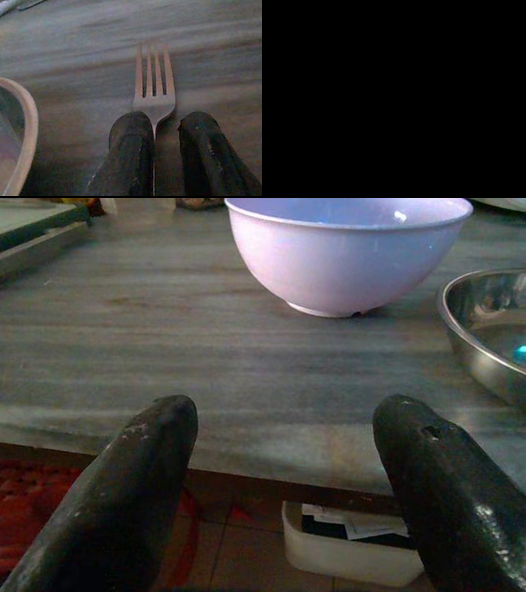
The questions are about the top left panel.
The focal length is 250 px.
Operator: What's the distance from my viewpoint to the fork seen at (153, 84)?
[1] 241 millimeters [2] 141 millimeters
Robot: 2
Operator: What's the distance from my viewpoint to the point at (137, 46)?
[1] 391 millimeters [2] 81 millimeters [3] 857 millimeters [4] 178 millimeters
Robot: 4
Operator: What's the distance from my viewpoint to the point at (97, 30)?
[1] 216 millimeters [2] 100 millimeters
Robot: 1
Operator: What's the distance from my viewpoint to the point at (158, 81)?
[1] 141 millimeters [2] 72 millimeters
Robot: 1
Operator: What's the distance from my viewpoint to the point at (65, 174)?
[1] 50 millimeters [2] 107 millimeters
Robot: 2
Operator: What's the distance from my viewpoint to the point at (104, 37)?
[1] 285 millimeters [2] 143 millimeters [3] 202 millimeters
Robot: 3
